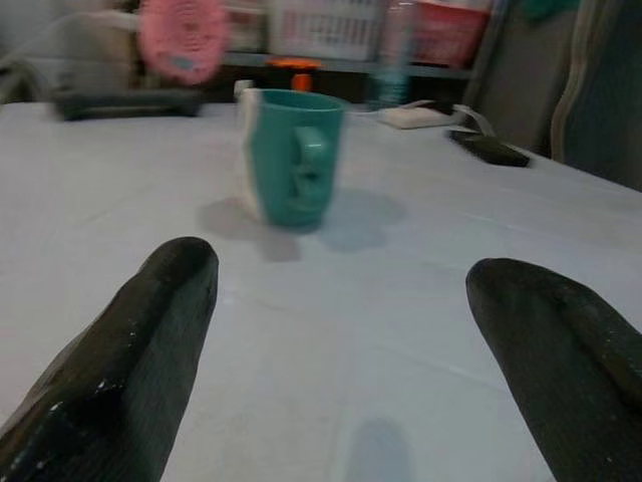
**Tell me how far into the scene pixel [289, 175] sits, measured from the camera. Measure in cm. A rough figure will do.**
29 cm

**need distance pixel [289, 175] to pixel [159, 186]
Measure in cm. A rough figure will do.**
14 cm

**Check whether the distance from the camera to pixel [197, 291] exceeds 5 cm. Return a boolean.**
True

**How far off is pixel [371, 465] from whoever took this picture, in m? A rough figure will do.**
0.16 m

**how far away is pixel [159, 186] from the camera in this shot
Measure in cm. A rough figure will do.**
36 cm

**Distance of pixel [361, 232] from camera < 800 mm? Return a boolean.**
True

